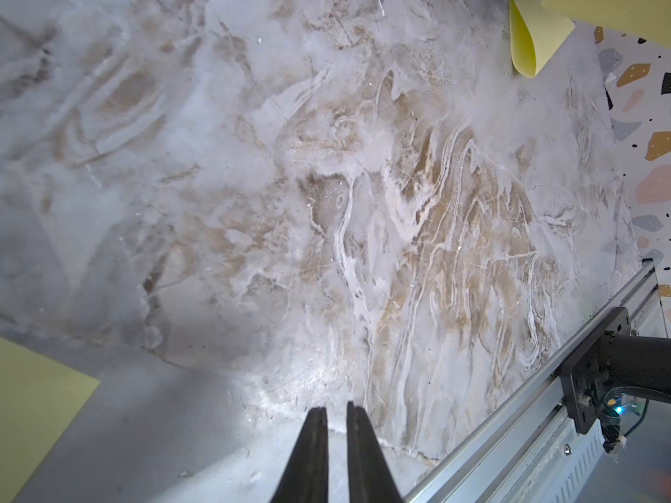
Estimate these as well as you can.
the spot at 292,379 distance from viewpoint: 144 millimeters
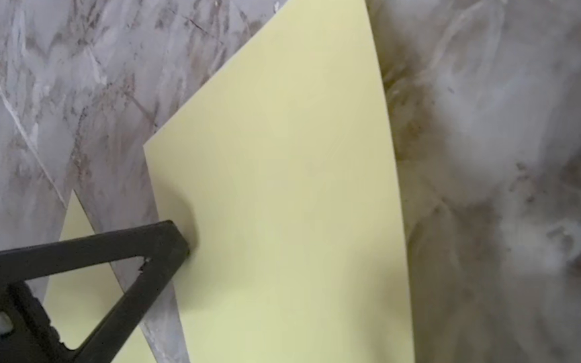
the spot at 574,330 distance from viewpoint: 94 millimeters
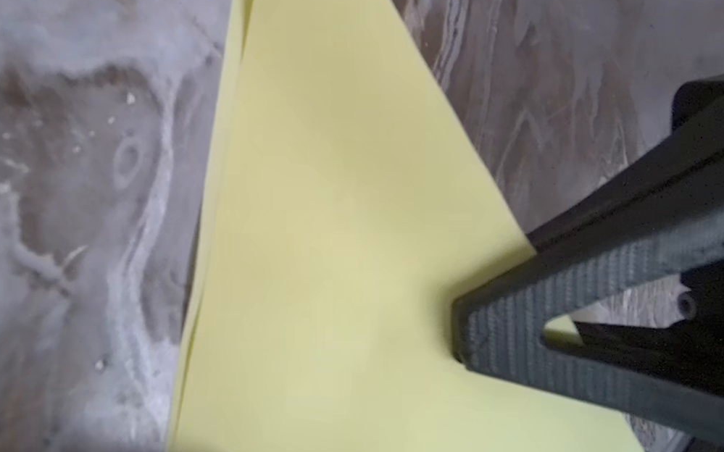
the spot at 233,28 distance from viewpoint: 98 millimeters
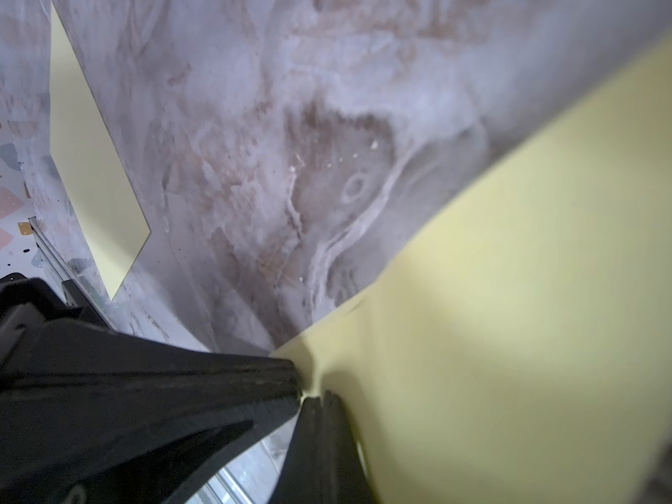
the spot at 392,273 distance from viewpoint: 70 millimeters
